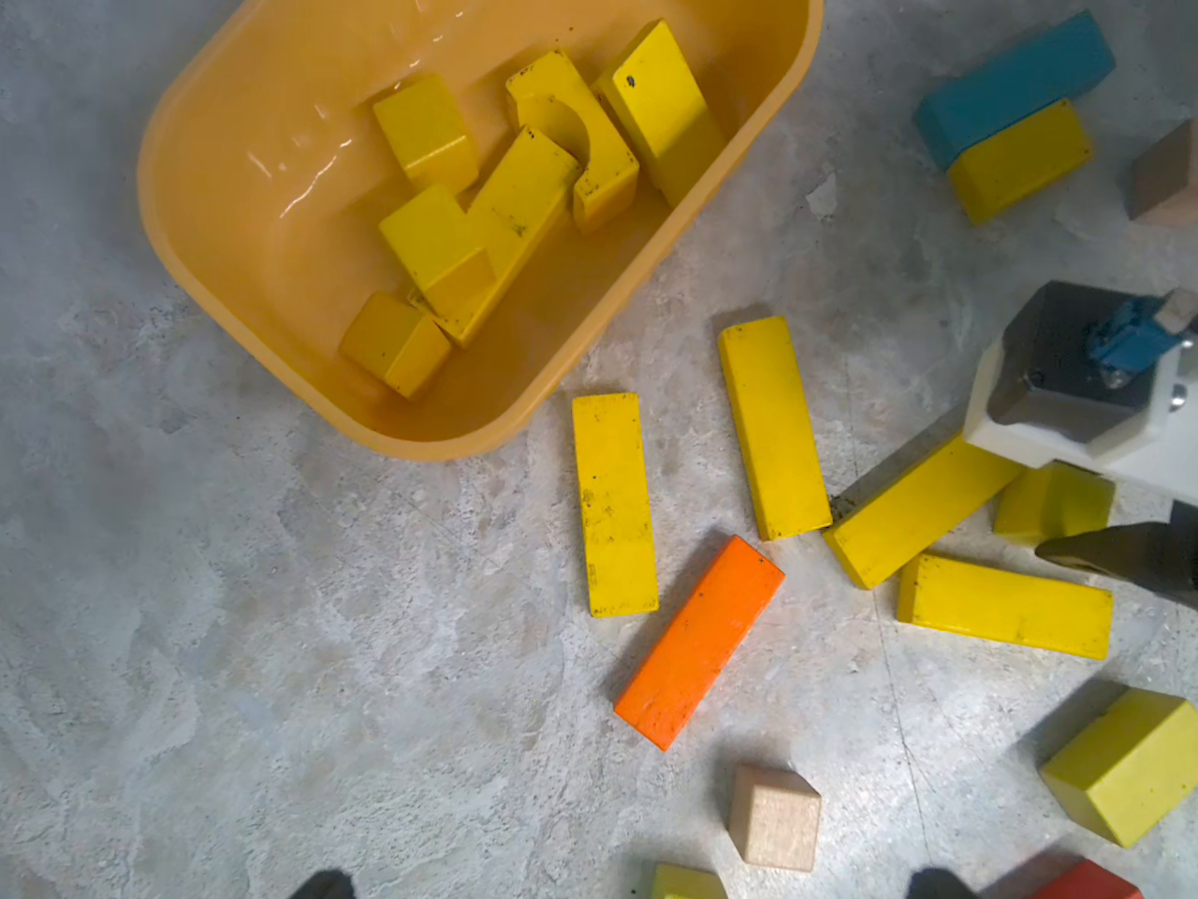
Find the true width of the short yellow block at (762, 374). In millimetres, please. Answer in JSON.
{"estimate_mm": 33}
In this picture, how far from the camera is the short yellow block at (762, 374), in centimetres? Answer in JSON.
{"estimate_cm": 27.6}
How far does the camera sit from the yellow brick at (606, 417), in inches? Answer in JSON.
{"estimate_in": 10.7}
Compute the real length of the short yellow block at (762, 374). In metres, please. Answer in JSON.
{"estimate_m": 0.089}
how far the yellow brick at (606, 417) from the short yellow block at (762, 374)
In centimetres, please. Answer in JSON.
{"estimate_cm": 7.1}
